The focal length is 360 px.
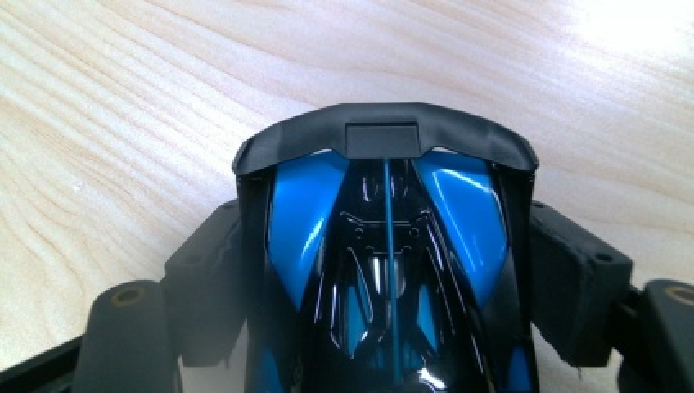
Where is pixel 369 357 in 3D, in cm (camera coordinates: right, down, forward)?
(0.4, 2.9, 6.5)

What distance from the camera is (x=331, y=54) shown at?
0.429 feet

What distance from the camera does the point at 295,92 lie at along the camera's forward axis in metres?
0.126

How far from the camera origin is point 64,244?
11.1cm

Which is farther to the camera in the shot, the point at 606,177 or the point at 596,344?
the point at 606,177

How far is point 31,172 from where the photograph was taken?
0.120 meters

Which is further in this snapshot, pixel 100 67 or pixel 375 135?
pixel 100 67

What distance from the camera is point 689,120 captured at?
0.385 feet

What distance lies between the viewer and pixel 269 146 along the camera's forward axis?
0.234 ft

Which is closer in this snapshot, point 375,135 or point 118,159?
point 375,135

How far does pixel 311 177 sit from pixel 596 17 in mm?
134

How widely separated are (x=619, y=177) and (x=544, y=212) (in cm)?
5.2

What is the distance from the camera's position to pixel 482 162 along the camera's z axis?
7.1 centimetres

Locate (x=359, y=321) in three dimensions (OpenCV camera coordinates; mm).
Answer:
(3, 23, 66)

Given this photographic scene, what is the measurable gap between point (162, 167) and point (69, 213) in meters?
0.033

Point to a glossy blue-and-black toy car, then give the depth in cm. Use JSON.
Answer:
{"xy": [385, 238], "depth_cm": 6.9}

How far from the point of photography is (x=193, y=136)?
12.2cm

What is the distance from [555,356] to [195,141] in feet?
0.402
